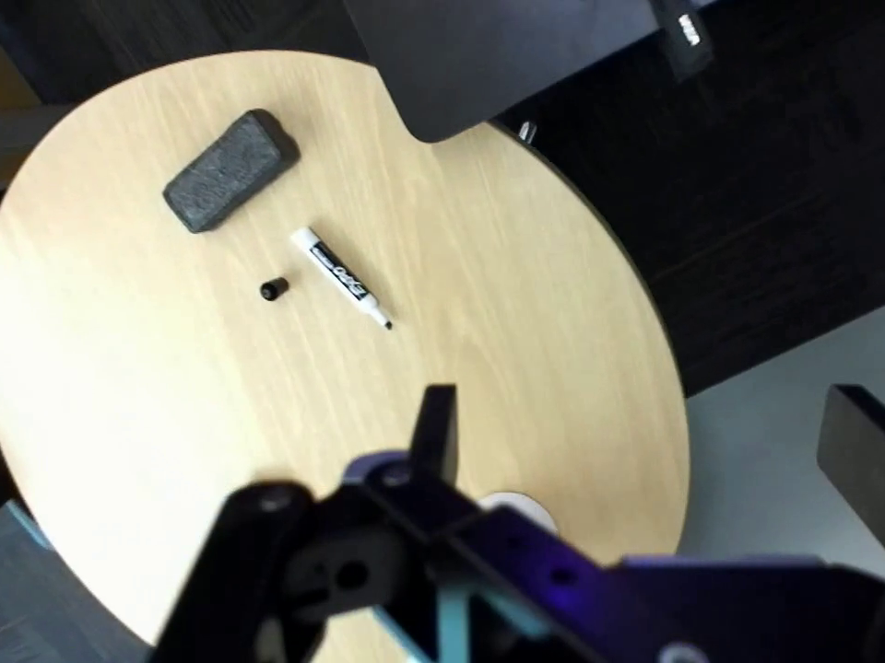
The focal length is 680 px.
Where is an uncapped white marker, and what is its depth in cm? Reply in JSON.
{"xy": [342, 277], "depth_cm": 61.2}
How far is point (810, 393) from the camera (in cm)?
100.2
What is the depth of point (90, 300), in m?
0.69
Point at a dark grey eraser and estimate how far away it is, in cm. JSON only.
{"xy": [230, 171], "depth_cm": 58.8}
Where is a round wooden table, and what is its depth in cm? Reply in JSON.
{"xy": [524, 277], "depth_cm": 59.2}
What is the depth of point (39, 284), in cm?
69.3
